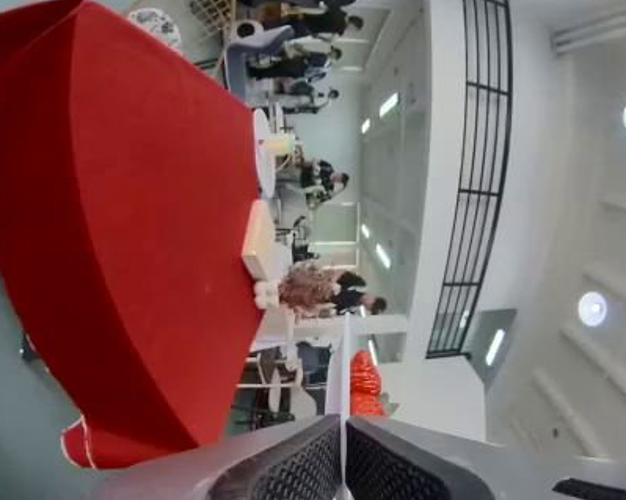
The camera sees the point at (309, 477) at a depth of 63 mm.
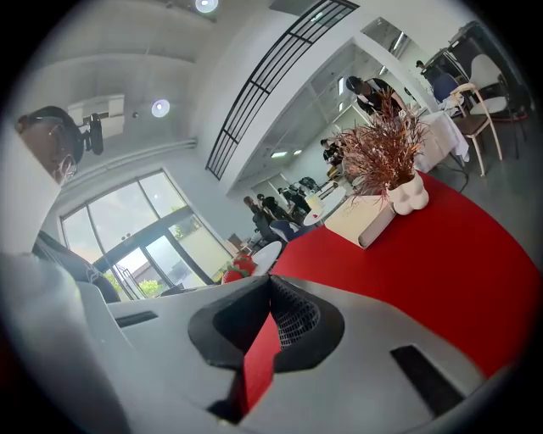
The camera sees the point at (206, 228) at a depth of 3431 mm.
